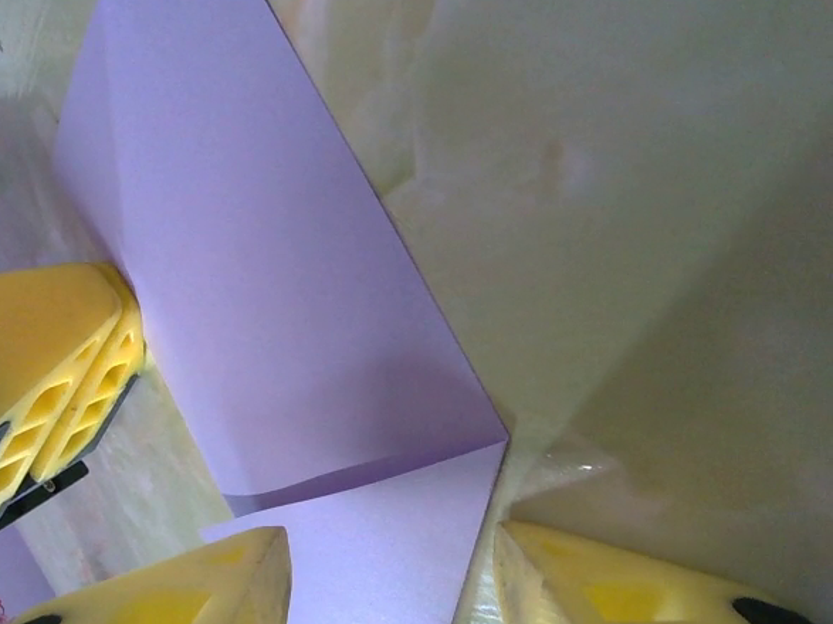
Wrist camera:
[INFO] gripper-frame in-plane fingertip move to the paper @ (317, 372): left by 1.4 cm, up by 2.0 cm
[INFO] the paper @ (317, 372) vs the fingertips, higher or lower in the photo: higher
